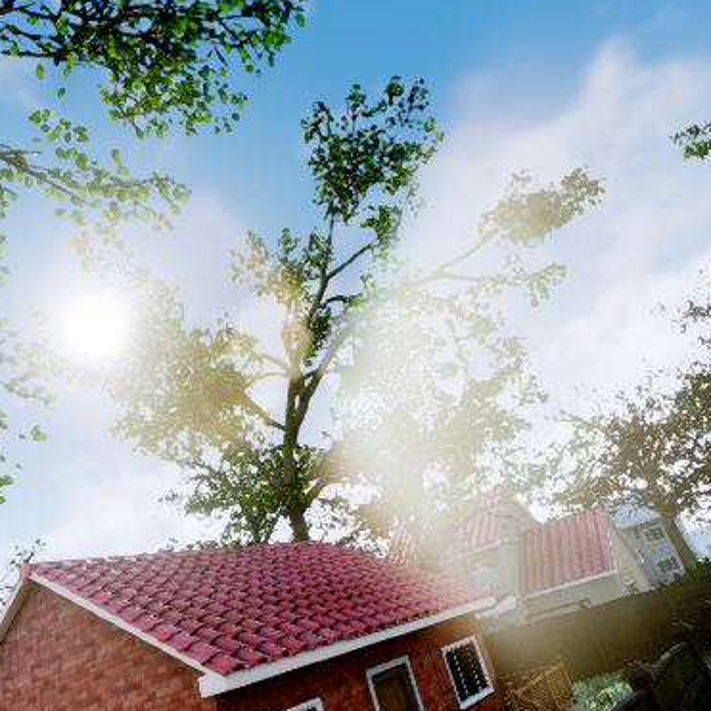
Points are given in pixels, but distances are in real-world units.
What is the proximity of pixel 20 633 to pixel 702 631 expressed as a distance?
70.5ft

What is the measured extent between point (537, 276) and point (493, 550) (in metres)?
15.5

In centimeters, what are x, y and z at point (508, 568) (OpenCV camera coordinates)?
(840, 1191, 3509)

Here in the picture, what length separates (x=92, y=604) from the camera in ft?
38.2

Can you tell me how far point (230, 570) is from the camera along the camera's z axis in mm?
15599

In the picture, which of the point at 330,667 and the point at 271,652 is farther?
the point at 330,667

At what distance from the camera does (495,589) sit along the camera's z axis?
114ft

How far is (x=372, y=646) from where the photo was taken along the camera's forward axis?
1365cm

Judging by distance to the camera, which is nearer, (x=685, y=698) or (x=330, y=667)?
(x=685, y=698)

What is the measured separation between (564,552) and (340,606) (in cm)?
2490

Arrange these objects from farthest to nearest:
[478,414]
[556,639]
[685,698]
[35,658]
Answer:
[478,414] → [556,639] → [35,658] → [685,698]

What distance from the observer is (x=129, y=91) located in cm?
1423

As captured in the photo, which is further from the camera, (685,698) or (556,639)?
(556,639)

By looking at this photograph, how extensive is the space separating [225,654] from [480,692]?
897 centimetres

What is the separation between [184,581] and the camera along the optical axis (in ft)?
44.9

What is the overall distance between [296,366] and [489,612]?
51.8 feet

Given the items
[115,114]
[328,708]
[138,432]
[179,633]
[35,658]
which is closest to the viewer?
[179,633]

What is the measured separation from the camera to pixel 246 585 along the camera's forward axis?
1410 cm

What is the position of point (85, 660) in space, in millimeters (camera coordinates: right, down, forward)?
(-5435, 6087, 11931)

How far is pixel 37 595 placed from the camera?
43.6 feet

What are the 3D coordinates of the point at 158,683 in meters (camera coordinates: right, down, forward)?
(-3.53, 5.80, 10.67)

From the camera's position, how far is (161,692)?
10577 mm

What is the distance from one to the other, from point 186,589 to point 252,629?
2.38 metres
